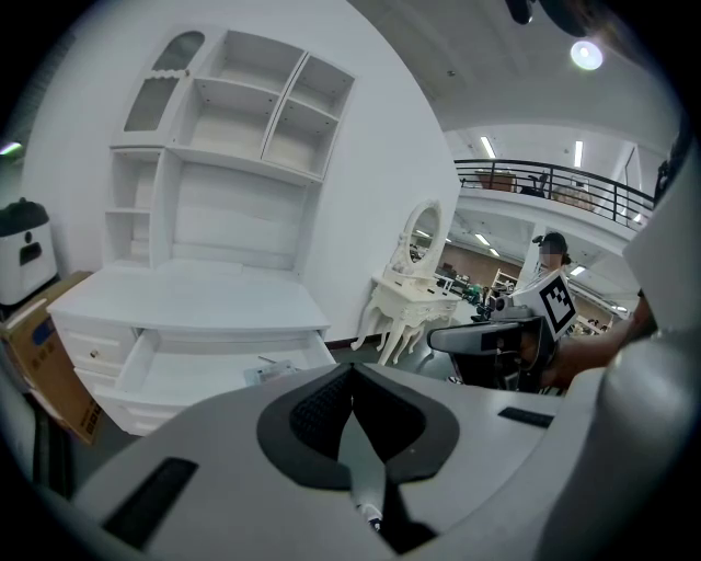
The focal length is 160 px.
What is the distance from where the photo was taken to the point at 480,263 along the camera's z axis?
438.3 cm

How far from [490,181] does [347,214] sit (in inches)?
162.76

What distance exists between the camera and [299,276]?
2.861 feet

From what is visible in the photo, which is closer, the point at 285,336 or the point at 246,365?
the point at 246,365

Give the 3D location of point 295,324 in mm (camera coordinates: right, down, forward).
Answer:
(-172, 135, 496)

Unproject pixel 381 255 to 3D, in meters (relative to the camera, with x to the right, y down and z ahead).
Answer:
(0.272, -0.226, 1.407)

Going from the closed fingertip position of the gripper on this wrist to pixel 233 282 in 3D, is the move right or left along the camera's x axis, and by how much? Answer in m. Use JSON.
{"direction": "left", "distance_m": 0.503}

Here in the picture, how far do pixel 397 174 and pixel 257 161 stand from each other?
1.044 metres

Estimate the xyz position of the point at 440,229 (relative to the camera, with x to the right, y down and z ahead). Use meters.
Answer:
(1.017, -0.590, 1.683)

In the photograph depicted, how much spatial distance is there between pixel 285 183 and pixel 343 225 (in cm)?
45.8

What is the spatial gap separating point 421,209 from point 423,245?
467 millimetres

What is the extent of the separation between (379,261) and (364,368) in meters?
1.361

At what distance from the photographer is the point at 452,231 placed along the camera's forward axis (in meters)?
4.427

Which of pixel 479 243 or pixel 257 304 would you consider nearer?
pixel 257 304

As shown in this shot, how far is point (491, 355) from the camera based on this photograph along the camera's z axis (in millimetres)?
152

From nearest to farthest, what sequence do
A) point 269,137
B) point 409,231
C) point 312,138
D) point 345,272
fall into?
point 269,137 → point 312,138 → point 345,272 → point 409,231

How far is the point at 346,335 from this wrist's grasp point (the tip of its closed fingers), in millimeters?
1522

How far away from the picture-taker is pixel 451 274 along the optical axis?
4772mm

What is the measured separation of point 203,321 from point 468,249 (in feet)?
20.033

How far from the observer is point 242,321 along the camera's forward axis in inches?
16.53

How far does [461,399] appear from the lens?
2.01 inches

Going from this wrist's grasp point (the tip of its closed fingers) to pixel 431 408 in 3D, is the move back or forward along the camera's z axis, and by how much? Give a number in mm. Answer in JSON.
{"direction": "back", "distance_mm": 59}

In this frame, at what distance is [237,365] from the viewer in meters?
0.414

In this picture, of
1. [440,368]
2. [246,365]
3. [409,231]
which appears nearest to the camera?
[246,365]

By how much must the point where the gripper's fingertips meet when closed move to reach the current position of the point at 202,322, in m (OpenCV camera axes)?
(-0.406, 0.056, 0.242)

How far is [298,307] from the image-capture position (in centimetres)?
60.5
